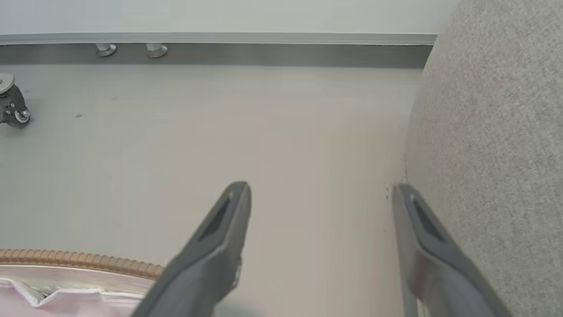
What distance is there between the surface at (309, 314) and the surface at (339, 278) (cm)? Round it. Just the number.
=> 5
please estimate depth for the surface at (309, 314)
I need it in cm. Round it. Just the number.
=> 38
how much further is the surface at (339, 278) than the surface at (73, 257) from the cam
I need it in cm. Round it. Just the number.
=> 11
Give me the range from the camera to the surface at (10, 123). I need it in cm. Round it. Just the number.
=> 59
